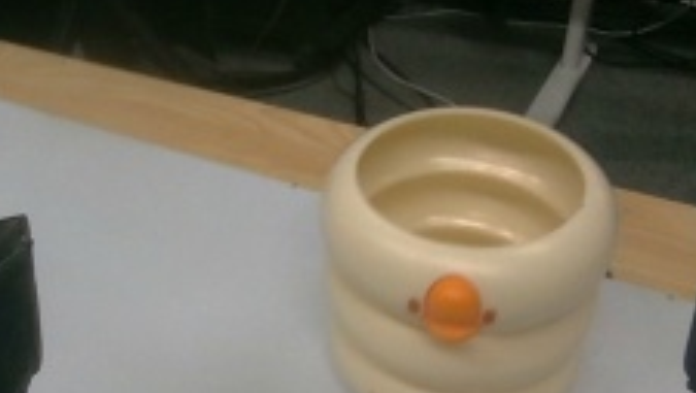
(1) Range to the spot at (276, 7)? A rough figure will do.
Solution: 152 centimetres
(2) camera to the spot at (91, 150) distance pls
A rough figure will do.
Solution: 43 centimetres
(3) Depth of the spot at (171, 363) from the viewer? A rough figure will do.
Solution: 30 centimetres
